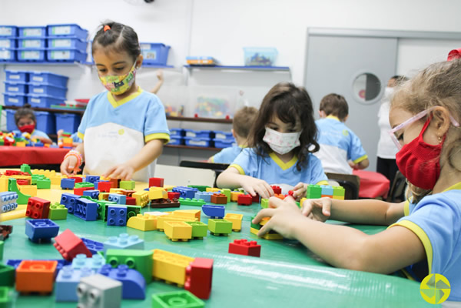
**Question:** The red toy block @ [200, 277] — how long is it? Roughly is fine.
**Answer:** around 4 cm

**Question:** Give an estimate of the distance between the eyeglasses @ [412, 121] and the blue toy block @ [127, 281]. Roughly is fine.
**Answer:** around 55 cm

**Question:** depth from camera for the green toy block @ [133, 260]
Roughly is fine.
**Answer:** around 63 cm

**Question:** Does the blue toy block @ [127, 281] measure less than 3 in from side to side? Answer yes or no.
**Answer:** yes

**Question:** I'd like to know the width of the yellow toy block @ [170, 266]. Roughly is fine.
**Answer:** around 3 cm

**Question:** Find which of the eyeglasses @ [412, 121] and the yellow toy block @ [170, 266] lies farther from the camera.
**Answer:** the eyeglasses

